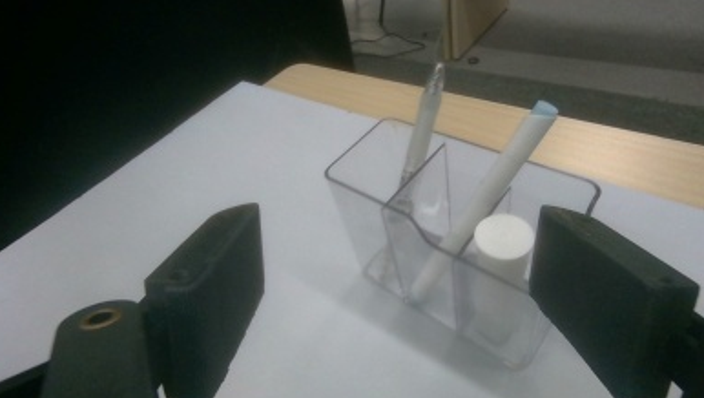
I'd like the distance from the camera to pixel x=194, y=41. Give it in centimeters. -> 118.1 cm
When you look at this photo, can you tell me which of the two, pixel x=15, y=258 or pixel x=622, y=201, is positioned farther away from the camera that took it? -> pixel x=15, y=258
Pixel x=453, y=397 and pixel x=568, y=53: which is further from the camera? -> pixel x=568, y=53
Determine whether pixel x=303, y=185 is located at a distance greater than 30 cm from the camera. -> yes
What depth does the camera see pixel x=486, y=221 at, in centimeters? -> 19.2 cm
